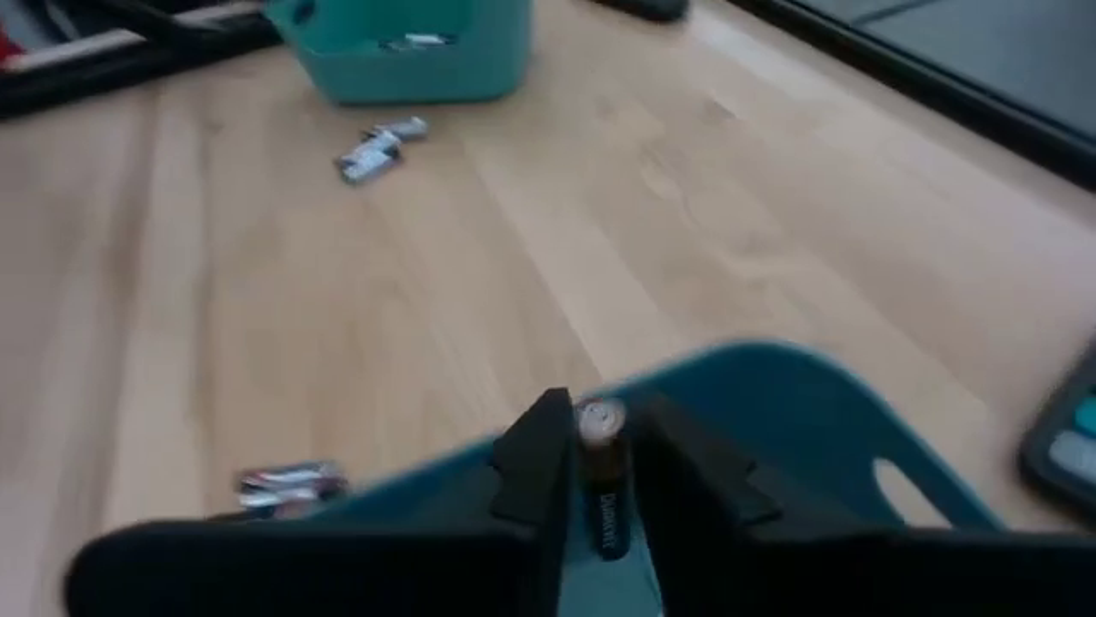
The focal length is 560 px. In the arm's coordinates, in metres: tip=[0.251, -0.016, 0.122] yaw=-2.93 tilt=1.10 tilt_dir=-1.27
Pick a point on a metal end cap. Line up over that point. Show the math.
Metal end cap: at (598, 417)
Where the gripper would land: (639, 592)
Error right in the picture ≈ 0.000 m
Error up in the picture ≈ -0.009 m (measured in the arm's xy plane; from this camera angle, the point appears above the landing spot)
Picture right, in the arm's axes = (cos(yaw), sin(yaw)) = (cos(-2.93), sin(-2.93)) = (-0.978, -0.210)
Picture up, in the arm's axes = (-sin(yaw), cos(yaw)) = (0.210, -0.978)
Move = error right × picture right + error up × picture up = 0.000 × (-0.978, -0.210) + (-0.009) × (0.210, -0.978) = (-0.002, 0.009) m
Goal = tip + move = (0.251, -0.016) + (-0.002, 0.009) = (0.249, -0.007) m
Distance to move = √((-0.002)² + 0.009²) = 0.009 m
Lined up before the move (within 0.02 m)? 0.009 < 0.02, so yes
